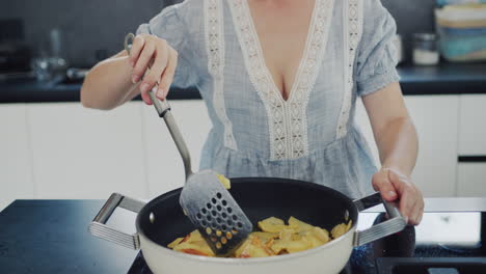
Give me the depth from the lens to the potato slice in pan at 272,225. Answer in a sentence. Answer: It's about 120.4 cm away.
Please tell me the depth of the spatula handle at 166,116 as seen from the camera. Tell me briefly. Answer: Looks like 112.3 cm.
